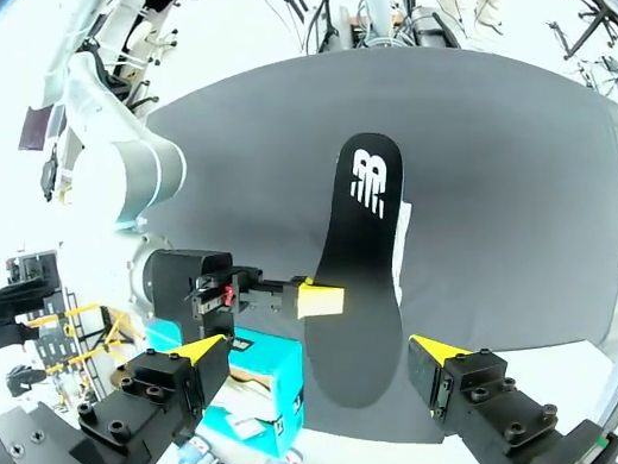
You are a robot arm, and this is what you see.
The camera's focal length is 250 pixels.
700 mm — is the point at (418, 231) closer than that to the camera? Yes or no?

Yes.

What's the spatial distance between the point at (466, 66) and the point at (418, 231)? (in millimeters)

397 mm.

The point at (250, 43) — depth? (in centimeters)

141.9 cm.

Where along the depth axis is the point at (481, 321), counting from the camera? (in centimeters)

40.3 cm.

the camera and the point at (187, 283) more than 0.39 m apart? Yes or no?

No.

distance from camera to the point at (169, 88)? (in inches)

68.0 in.

